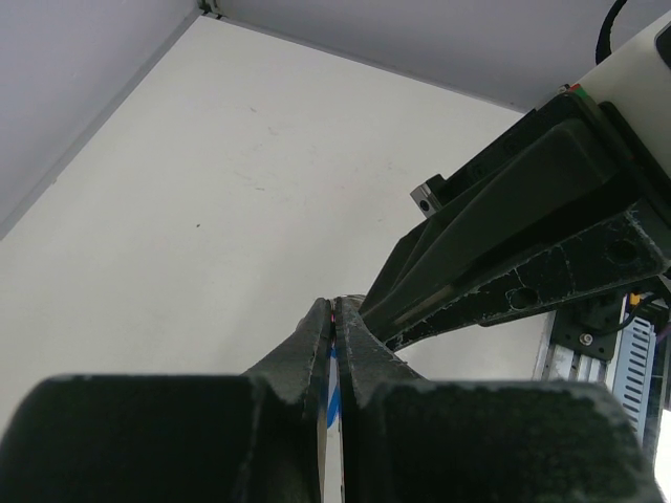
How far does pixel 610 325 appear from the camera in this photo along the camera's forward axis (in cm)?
49.2

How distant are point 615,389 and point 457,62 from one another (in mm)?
536

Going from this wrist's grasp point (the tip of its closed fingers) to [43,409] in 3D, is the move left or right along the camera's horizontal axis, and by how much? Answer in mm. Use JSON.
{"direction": "left", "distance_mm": 24}

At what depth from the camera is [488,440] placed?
31 mm

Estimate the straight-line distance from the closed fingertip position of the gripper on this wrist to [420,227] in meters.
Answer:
0.071

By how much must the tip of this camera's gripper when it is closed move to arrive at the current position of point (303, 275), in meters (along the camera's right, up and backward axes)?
(-0.042, -0.007, -0.382)

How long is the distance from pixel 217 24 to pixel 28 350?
1.994 feet

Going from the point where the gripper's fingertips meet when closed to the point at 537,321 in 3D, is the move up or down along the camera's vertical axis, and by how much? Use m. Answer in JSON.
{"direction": "down", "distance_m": 0.063}

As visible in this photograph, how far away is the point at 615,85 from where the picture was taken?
0.124 m

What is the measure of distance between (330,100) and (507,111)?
0.280 m

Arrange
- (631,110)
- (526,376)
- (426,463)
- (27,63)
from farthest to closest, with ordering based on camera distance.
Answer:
(27,63) > (526,376) > (631,110) > (426,463)

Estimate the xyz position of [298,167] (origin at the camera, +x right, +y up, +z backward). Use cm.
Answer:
(-5.5, 12.9, -60.2)

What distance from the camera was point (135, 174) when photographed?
60.1cm

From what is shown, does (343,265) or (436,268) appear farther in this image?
(343,265)

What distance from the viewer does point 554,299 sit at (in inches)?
5.46

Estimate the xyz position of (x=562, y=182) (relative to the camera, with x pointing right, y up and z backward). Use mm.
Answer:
(70, 22, -126)

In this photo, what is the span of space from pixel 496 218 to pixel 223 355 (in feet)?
1.372

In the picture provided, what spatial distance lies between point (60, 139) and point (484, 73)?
678mm

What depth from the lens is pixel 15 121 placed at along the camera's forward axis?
54.6cm

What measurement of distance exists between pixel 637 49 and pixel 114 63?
74.2 centimetres

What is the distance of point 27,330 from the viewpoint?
1.656ft

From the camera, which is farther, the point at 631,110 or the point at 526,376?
the point at 526,376

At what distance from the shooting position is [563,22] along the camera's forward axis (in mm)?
566

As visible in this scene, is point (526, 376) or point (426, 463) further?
point (526, 376)

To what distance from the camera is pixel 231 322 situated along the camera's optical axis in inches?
19.94

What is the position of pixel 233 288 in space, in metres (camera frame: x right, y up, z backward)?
(-0.131, -0.042, -0.524)

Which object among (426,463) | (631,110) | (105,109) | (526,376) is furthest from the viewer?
(105,109)
